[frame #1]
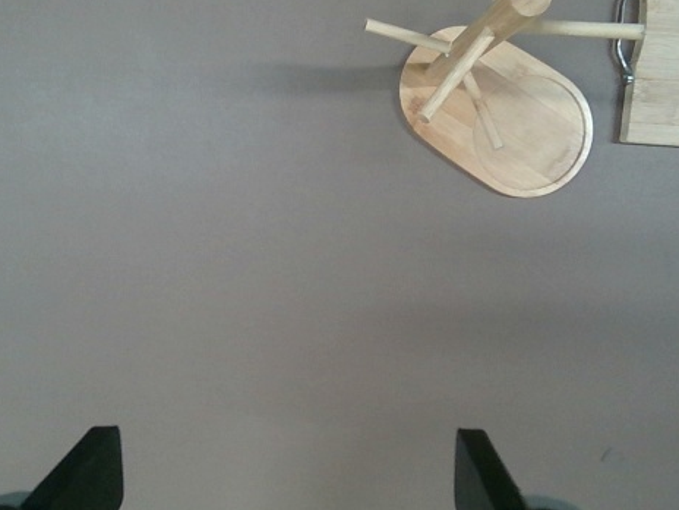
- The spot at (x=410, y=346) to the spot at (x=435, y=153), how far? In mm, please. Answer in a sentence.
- It's about 218 mm.
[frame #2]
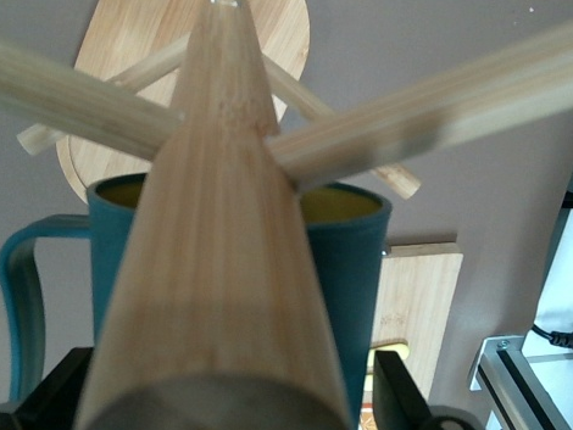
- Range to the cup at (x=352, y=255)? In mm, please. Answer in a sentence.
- It's 111 mm away.
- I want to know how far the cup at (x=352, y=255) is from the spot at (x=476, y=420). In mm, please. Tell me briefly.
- Looks like 541 mm.
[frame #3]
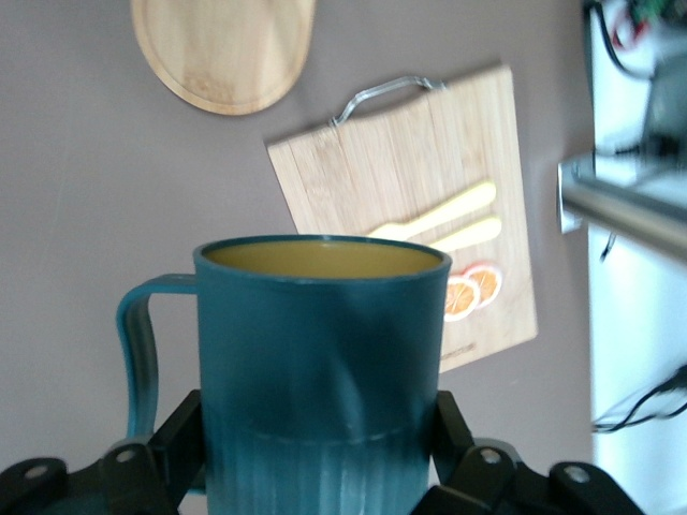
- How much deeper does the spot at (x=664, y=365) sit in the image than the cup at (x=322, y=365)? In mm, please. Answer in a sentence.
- It's 544 mm deeper.
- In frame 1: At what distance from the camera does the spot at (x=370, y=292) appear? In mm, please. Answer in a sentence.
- It's about 639 mm away.
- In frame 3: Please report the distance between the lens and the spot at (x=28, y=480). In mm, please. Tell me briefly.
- Approximately 96 mm.
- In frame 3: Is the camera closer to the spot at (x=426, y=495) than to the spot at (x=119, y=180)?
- yep
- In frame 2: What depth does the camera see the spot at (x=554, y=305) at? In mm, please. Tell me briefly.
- Depth: 482 mm.
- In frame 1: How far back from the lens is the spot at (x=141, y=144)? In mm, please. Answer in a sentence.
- It's about 610 mm away.
